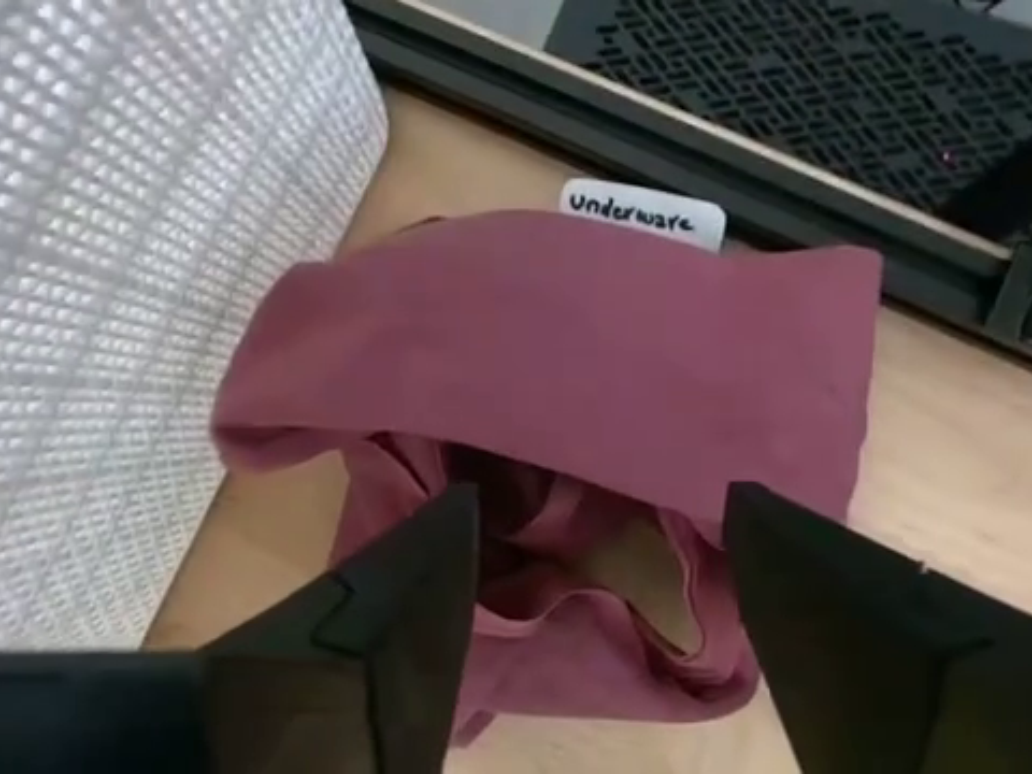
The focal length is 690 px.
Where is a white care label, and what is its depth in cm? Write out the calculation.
Pixel: (684, 218)
Edges: (564, 188), (723, 229)
Size in pixels = √((723 - 564)² + (229 - 188)²) = 164 px
Real size ≈ 5.2 cm
Distance from the camera = focal length × real size / size in pixels = 690 × 5.2 / 164 = 21.9 cm
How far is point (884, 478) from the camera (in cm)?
21.1
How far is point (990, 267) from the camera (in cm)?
20.6
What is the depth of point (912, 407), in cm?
21.1
